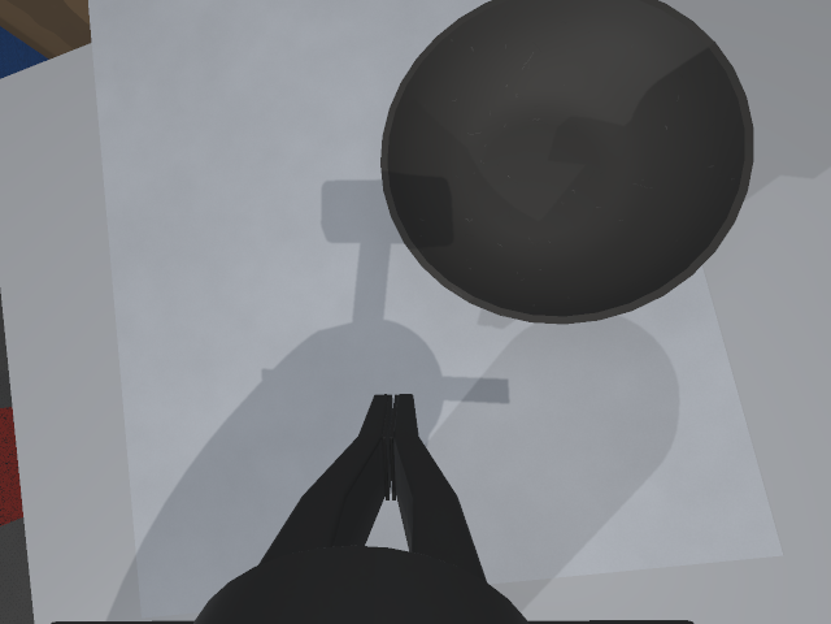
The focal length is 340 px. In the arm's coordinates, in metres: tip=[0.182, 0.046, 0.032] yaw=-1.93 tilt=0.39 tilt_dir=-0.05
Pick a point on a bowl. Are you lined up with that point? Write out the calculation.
Bowl: at (566, 156)
Where the gripper would land: (411, 402)
Gap right in the image ~ 0.077 m
Gap up in the image ~ 0.116 m
Image right, in the arm's axes = (cos(yaw), sin(yaw)) = (cos(-1.93), sin(-1.93)) = (-0.352, -0.936)
Image up, in the arm's axes = (-sin(yaw), cos(yaw)) = (0.936, -0.352)
Move = gap right * image right + gap up * image up = 0.077 * (-0.352, -0.936) + 0.116 * (0.936, -0.352) = (0.081, -0.113) m
Target = tip + move = (0.182, 0.046) + (0.081, -0.113) = (0.263, -0.067) m
Length of the move = sqrt(0.081**2 + (-0.113)**2) = 0.139 m
Lined up (within 0.02 m)? 0.139 >= 0.02, so no
